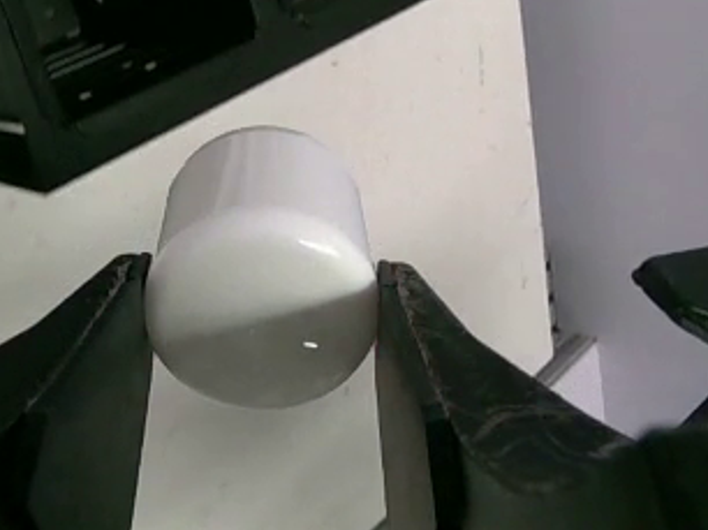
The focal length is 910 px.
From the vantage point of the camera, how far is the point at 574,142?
71.4 cm

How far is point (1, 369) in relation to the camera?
9.5cm

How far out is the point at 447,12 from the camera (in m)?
0.561

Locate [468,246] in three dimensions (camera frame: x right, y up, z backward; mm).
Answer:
(77, 14, -626)

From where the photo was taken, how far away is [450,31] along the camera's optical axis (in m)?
0.566

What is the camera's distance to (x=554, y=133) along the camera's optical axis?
0.721 metres

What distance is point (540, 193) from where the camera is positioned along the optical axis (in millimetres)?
756

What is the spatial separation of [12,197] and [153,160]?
0.072 metres

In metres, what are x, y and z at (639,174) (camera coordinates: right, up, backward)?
(0.214, 0.069, -0.692)

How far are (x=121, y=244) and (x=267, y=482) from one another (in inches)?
7.00

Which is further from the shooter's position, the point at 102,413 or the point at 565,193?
the point at 565,193

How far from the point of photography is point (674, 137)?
66.1 centimetres

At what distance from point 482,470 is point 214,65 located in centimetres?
22.4

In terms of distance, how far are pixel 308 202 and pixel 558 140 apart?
2.021 feet

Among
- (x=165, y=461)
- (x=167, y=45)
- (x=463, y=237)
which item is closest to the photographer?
(x=167, y=45)

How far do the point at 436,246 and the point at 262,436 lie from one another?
0.173 metres

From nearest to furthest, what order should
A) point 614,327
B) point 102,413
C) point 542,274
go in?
point 102,413
point 542,274
point 614,327

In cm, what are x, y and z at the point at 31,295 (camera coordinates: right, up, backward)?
(-13.8, -1.3, -38.3)

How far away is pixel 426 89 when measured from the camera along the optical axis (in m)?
0.560

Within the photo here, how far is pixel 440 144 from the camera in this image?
0.582 m

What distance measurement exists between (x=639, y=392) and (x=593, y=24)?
320mm

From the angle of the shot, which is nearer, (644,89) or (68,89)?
(68,89)

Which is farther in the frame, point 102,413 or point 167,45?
point 167,45
